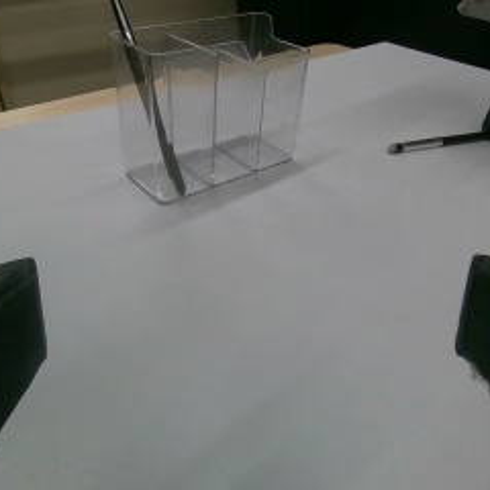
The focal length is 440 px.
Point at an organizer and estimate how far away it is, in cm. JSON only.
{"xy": [211, 92], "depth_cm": 27.7}
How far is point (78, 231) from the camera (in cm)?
28.3
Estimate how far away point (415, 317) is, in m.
0.23
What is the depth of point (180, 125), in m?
0.28
